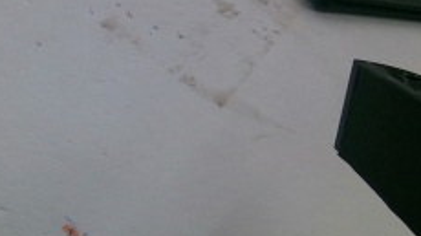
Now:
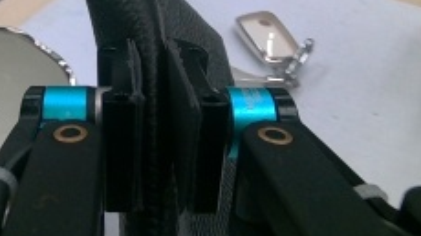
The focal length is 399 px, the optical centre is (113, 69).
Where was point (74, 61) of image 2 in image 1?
out of view
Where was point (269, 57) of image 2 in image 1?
out of view
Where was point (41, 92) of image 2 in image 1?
out of view
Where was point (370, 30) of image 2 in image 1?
out of view
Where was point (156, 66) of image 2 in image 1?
out of view
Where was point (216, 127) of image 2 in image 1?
on the gripper
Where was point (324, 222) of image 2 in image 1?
on the gripper
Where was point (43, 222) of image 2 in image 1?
on the gripper
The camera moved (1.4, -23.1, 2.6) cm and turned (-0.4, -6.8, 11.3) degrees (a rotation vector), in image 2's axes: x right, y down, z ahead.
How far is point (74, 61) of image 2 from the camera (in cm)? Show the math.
In image 1: out of view, so can't triangulate
Estimated depth ≈ 38.7 cm
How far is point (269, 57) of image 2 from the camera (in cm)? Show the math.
In image 1: out of view, so can't triangulate
Estimated depth ≈ 36.3 cm
